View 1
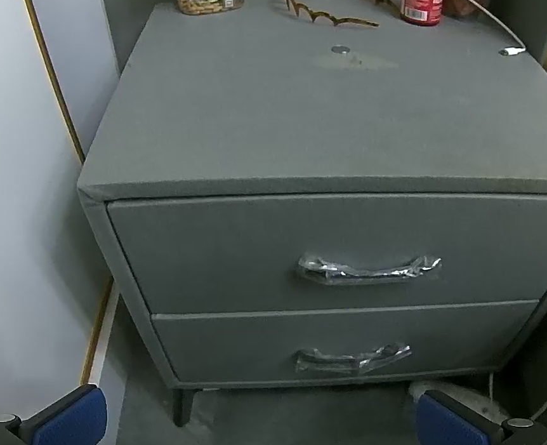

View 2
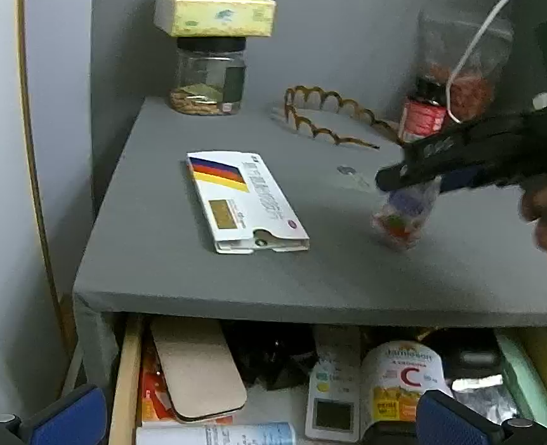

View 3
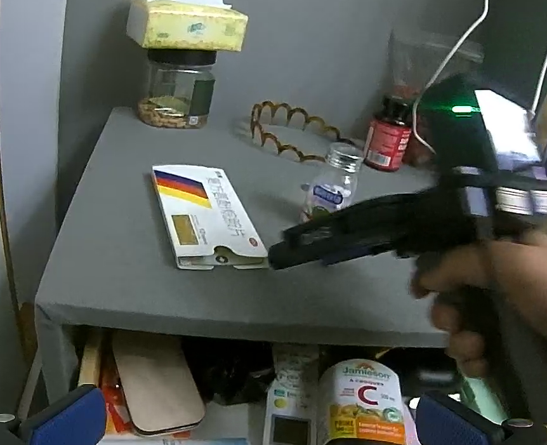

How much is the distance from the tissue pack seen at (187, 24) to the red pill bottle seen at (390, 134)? 28.7 cm.
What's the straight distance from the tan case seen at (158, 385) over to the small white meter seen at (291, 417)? 12.1 cm.
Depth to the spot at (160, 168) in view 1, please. 48.1 cm.
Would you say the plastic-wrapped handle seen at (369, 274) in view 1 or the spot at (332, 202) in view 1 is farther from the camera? The plastic-wrapped handle seen at (369, 274) in view 1.
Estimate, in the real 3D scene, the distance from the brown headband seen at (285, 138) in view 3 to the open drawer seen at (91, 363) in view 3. 39.8 cm.
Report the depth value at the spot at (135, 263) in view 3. 33.3 cm.
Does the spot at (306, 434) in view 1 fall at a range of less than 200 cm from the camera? Yes.
